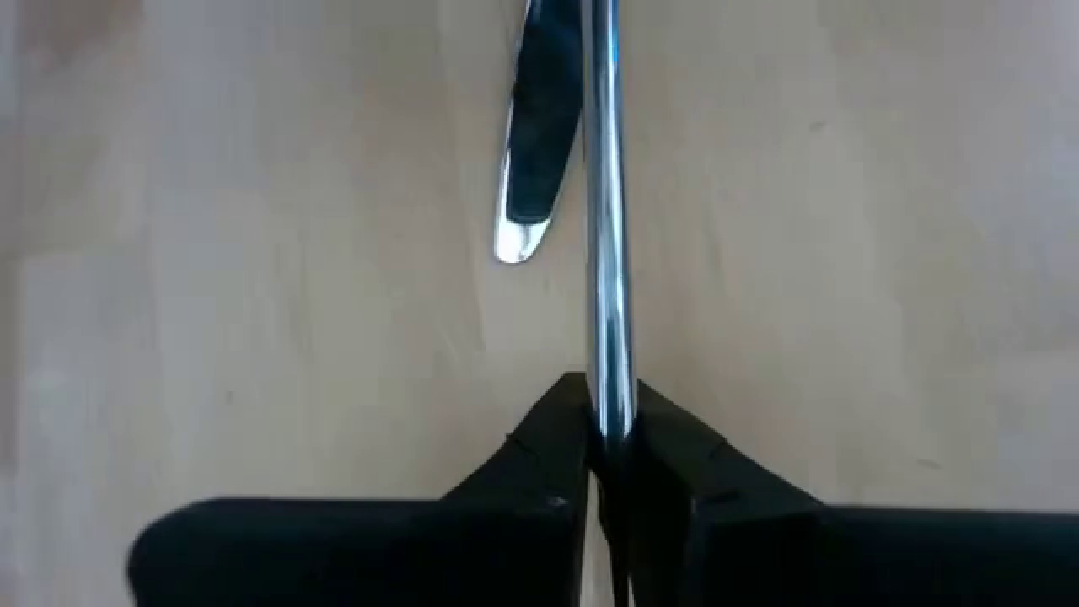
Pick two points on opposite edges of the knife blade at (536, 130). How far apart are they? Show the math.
Real size ≈ 1.7 cm
Opposite edges: (508, 127), (573, 136)
Apparent size = √((573 - 508)² + (136 - 127)²) = 66 px
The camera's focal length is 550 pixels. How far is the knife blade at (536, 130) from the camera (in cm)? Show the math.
Depth = focal length · real size / apparent size = 550 · 1.7 / 66 = 14.2 cm
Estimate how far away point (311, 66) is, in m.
0.15
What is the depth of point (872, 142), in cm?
12.3
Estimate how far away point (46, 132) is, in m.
0.17
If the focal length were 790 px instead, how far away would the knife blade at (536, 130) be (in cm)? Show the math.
Depth = focal length · real size / apparent size = 790 · 1.7 / 66 = 20.3 cm
